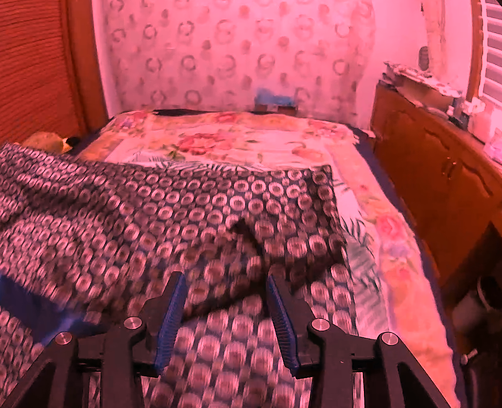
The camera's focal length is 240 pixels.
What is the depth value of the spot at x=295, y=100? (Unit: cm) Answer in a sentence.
The camera sees the spot at x=295, y=100 at a depth of 186.5cm.
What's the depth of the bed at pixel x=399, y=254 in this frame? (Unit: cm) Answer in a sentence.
Relative to the camera, the bed at pixel x=399, y=254 sits at a depth of 56.9cm.
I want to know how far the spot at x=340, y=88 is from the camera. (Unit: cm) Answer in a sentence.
The spot at x=340, y=88 is at a depth of 174.4cm.
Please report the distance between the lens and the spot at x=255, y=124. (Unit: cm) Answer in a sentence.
From where the picture was taken, the spot at x=255, y=124 is about 123.6cm away.
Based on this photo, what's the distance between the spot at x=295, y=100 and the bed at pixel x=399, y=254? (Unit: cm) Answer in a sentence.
Measured in 3D, the distance from the spot at x=295, y=100 to the bed at pixel x=399, y=254 is 163.8cm.
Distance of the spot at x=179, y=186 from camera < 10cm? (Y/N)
N
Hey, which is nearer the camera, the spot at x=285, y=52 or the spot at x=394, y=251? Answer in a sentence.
Comparing the spot at x=285, y=52 and the spot at x=394, y=251, the smaller distance from the camera belongs to the spot at x=394, y=251.
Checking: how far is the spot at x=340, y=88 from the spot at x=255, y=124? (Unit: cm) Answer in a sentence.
The actual distance between the spot at x=340, y=88 and the spot at x=255, y=124 is close to 104.5cm.
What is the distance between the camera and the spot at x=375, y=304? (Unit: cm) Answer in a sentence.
The range from the camera to the spot at x=375, y=304 is 17.9cm.
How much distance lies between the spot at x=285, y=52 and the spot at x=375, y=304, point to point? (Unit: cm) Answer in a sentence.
As the crow flies, the spot at x=285, y=52 to the spot at x=375, y=304 is 197.1cm.
